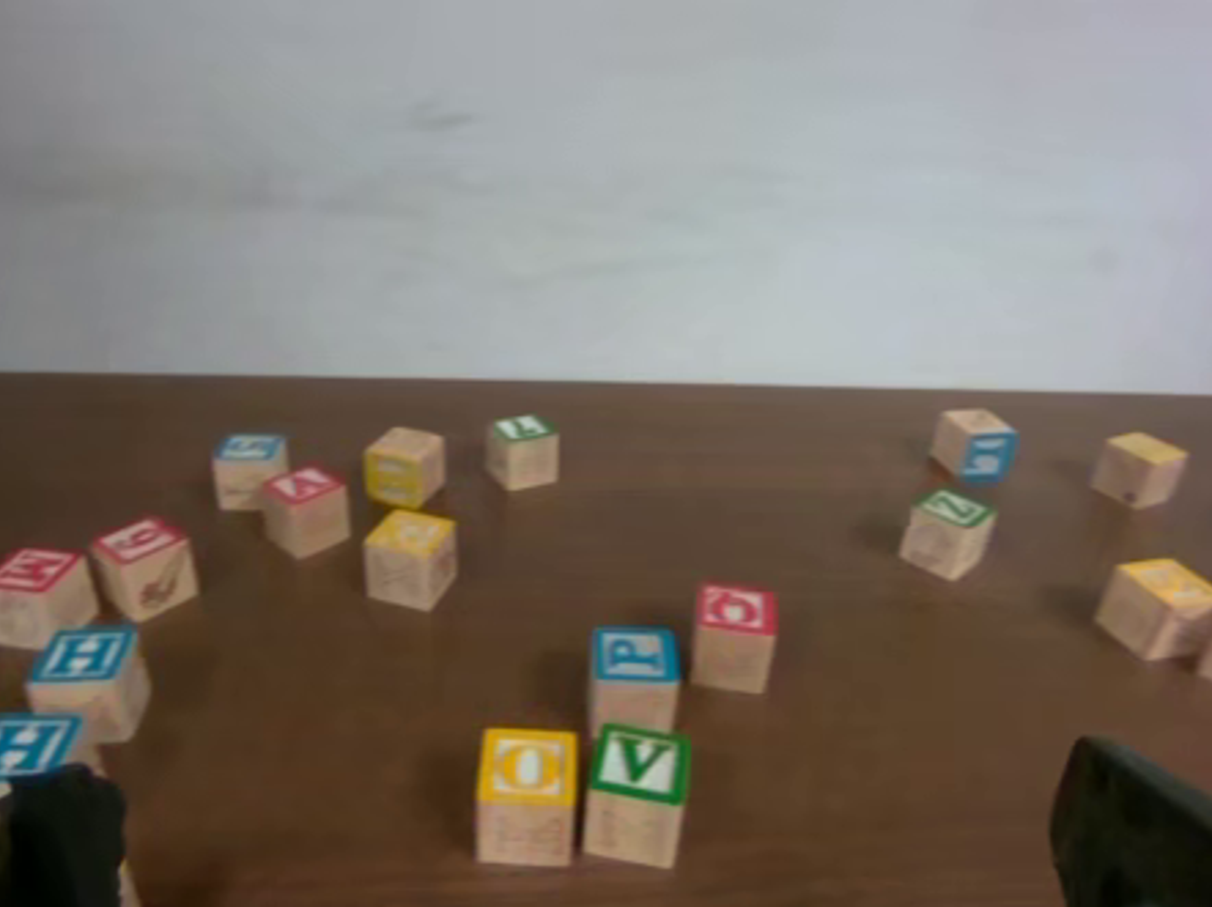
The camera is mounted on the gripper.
Of the block at column 525, row 796 and the small cube at column 1158, row 615, the one farther from the camera is the small cube.
Side to side, the width of the block at column 525, row 796 is about 1.2 in.
The true length of the block at column 525, row 796, not its pixel size, is 1.6 in.
A string stretched from the small cube at column 1158, row 615 to the block at column 525, row 796 would measure 11.5 in.
